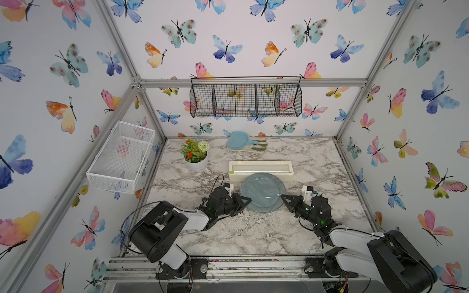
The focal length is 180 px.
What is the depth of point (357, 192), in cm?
100.3
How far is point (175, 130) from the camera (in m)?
1.213
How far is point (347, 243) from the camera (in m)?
0.573
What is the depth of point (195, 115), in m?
0.973
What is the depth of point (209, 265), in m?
0.766
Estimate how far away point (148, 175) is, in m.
1.099
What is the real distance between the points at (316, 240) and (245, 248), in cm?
32.5
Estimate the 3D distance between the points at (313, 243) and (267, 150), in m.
0.565
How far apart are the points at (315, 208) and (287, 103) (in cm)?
59.8
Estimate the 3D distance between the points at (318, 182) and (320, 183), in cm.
0.9
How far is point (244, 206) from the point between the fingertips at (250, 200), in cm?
7.7
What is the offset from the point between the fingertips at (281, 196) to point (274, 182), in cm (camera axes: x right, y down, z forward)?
-2.2, -5.6, 5.6
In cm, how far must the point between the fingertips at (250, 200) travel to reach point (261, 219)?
11.1
